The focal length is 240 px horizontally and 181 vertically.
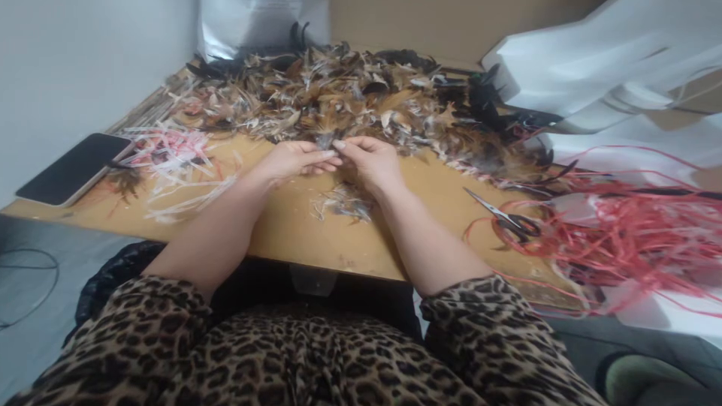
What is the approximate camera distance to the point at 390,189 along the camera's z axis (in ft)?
1.051

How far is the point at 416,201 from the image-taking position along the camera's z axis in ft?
1.072

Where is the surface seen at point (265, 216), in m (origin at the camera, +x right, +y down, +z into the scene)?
(-0.143, 0.029, 0.344)

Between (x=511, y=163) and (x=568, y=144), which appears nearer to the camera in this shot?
(x=511, y=163)

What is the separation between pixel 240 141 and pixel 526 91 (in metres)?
0.660

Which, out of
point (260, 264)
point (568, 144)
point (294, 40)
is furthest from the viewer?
point (260, 264)

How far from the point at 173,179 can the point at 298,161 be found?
20.5cm

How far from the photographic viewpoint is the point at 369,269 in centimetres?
35.7

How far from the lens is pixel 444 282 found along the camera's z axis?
1.039ft

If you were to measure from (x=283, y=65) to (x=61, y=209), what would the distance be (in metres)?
0.497

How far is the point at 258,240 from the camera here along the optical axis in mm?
332

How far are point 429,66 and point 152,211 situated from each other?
0.780 meters

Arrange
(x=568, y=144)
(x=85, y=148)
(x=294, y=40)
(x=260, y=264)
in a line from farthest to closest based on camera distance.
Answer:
1. (x=260, y=264)
2. (x=568, y=144)
3. (x=294, y=40)
4. (x=85, y=148)

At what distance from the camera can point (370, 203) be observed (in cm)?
40.6

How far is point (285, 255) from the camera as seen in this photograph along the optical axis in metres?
0.331

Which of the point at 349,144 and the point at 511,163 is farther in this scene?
the point at 511,163

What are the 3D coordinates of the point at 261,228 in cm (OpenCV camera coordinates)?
(-14.6, 5.2, 33.8)

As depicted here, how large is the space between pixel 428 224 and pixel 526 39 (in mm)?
739

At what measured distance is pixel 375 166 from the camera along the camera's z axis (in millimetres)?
315

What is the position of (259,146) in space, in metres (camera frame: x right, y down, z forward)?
(-0.178, -0.132, 0.384)

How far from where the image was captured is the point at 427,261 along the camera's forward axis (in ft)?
1.045

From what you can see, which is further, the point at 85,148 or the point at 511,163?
the point at 511,163

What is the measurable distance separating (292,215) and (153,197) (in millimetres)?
213
